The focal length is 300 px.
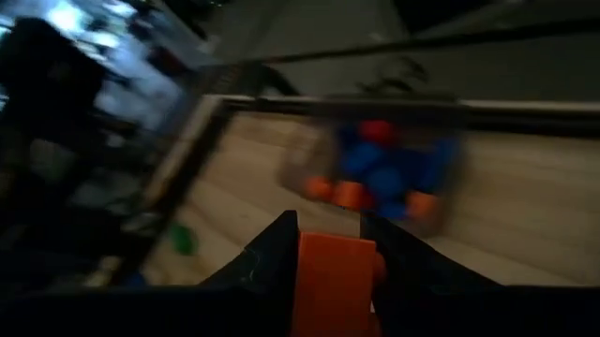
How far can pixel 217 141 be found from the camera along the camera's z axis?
2.250 feet

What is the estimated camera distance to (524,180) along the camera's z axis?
29.4 centimetres

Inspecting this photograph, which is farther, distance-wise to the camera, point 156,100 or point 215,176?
point 156,100

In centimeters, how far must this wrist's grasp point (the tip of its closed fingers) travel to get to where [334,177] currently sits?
32.6

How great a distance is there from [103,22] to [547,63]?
391.1 cm

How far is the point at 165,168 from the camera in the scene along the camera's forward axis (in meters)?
0.742

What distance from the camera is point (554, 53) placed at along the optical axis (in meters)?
1.185

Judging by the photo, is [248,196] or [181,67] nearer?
[248,196]

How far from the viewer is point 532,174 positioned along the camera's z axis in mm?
293

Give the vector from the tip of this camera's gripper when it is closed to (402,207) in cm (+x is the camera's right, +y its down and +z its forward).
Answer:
(9.3, 2.0, 20.7)

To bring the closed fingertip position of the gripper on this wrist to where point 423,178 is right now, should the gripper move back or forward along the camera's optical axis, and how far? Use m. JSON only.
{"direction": "forward", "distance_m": 0.211}

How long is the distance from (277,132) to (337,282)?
509mm

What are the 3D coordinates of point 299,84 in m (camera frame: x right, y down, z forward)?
(-0.024, -0.610, 2.170)

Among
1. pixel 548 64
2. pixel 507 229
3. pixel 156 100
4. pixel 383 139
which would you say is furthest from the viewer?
pixel 156 100

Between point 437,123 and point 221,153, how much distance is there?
0.448 m

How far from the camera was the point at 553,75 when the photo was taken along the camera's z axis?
1.144 metres

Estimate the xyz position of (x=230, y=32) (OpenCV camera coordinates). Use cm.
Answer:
(-84.7, -160.5, 351.9)

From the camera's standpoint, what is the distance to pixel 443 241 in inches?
12.21

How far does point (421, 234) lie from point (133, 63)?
4049 mm

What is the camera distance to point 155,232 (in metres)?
0.622

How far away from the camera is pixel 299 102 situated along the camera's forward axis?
55.7cm

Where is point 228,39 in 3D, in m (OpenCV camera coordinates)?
(-0.851, -1.487, 3.449)

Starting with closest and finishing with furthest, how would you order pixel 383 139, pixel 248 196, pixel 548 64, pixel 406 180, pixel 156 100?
pixel 406 180
pixel 383 139
pixel 248 196
pixel 548 64
pixel 156 100

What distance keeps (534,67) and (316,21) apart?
1.718 metres

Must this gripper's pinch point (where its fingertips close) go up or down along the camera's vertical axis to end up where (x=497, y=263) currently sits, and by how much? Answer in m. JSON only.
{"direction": "down", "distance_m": 0.067}

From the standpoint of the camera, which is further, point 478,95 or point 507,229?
point 478,95

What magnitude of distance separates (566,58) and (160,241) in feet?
4.961
